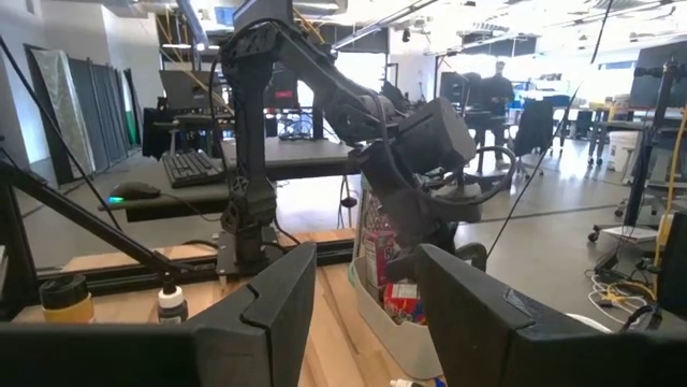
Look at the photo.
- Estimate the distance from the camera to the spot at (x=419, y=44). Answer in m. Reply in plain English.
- The spot at (x=419, y=44) sits 5.21 m from the camera.
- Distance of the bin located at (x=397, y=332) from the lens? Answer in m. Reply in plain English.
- The bin located at (x=397, y=332) lies at roughly 0.44 m from the camera.
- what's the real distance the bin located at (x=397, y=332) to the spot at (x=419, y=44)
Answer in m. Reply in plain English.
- The spot at (x=419, y=44) lies at a distance from the bin located at (x=397, y=332) of about 5.46 m.
